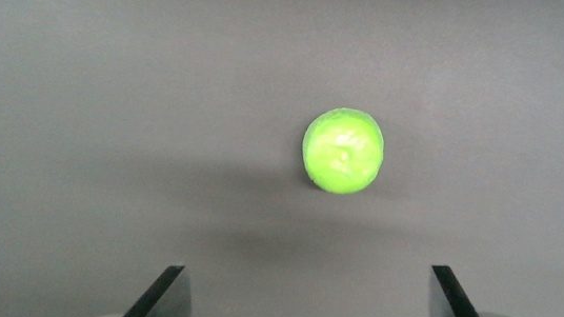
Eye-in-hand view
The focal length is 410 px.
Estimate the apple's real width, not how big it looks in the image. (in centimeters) My estimate is 6.7 centimeters.
